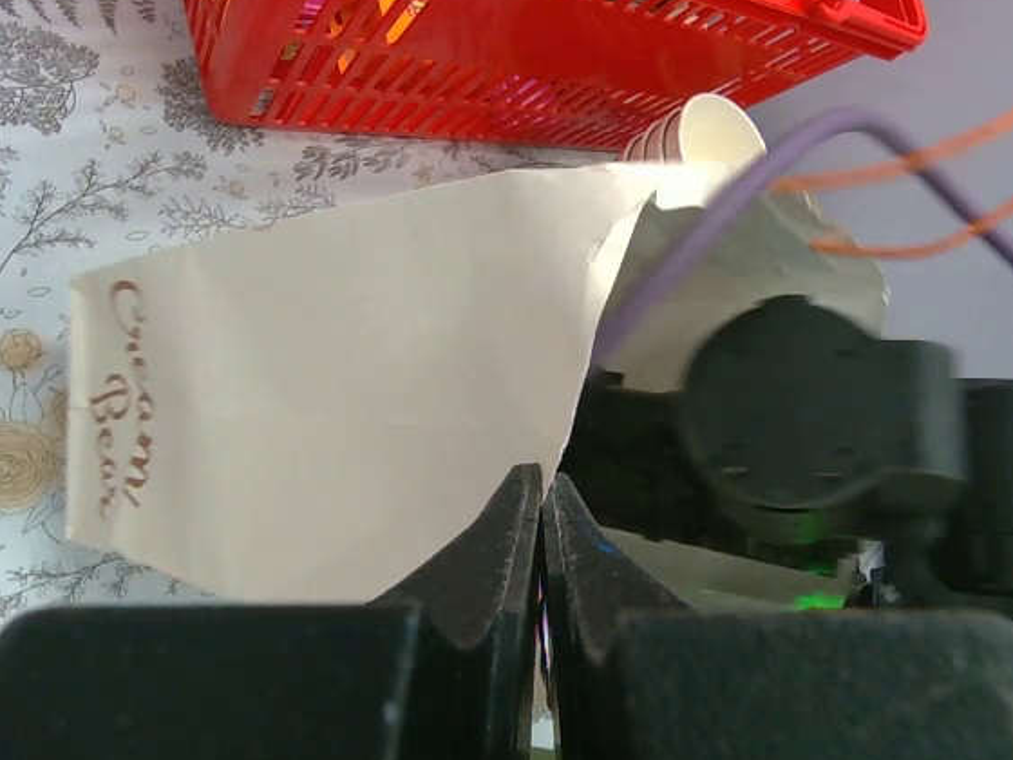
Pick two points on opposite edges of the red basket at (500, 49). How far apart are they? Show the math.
Physical size ≈ 44.2 cm
Edges: (196, 54), (899, 54)
Size in the image = 899 - 196 = 703 px
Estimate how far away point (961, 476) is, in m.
0.171
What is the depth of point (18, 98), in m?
0.355
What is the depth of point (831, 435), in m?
0.172
